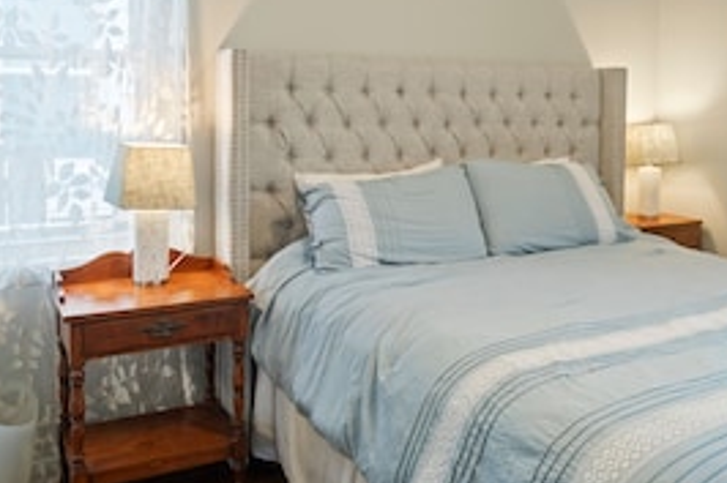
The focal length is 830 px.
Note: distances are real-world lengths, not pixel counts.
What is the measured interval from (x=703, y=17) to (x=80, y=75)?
264 centimetres

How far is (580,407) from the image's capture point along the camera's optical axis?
5.20 feet

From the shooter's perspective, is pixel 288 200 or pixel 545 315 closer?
pixel 545 315

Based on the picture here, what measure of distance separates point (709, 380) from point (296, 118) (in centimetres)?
191

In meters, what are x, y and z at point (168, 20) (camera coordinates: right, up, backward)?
(-0.64, 0.75, -2.94)

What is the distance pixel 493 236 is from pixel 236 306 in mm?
888

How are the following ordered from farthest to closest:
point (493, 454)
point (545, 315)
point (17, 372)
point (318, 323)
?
1. point (17, 372)
2. point (318, 323)
3. point (545, 315)
4. point (493, 454)

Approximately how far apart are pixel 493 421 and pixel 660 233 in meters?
2.17

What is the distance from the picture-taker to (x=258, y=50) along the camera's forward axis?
313 centimetres

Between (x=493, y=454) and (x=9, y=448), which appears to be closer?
(x=493, y=454)

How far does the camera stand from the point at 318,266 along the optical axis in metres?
2.83

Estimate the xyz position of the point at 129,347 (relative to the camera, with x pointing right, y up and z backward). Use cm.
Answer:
(-65, -29, -268)

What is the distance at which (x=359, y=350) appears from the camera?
7.43 ft

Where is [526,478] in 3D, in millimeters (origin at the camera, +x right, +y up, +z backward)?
(306, -436, -1565)

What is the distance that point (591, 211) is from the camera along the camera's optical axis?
3.14m

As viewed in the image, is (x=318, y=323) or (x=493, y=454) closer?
(x=493, y=454)

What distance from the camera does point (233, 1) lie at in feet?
10.2

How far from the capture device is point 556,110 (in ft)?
11.8

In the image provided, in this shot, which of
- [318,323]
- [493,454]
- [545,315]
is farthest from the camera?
[318,323]

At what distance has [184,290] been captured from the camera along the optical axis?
2.86m

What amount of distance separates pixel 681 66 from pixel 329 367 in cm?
245

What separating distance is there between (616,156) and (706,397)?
7.52ft

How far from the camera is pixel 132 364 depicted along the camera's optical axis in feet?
10.2
